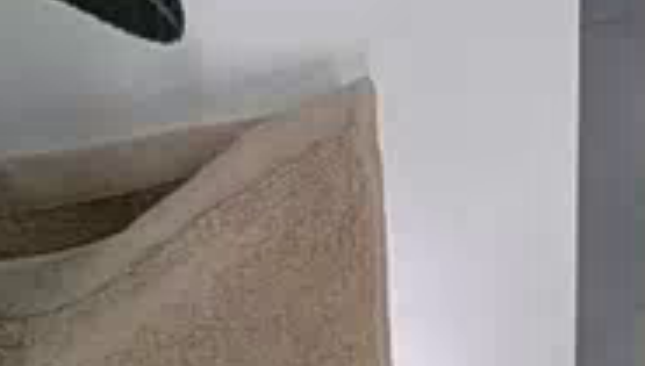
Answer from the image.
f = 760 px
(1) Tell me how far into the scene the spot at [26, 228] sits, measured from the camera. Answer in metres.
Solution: It's about 0.223 m away.
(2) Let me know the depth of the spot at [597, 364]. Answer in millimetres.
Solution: I'd say 1993 mm.
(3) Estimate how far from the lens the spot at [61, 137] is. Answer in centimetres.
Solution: The camera is 23.0 cm from the spot at [61, 137].
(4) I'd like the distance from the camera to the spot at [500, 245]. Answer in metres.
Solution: Looks like 0.353 m.
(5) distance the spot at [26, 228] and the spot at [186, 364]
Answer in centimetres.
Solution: That's roughly 6.6 cm.
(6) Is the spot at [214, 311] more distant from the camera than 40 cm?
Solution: no
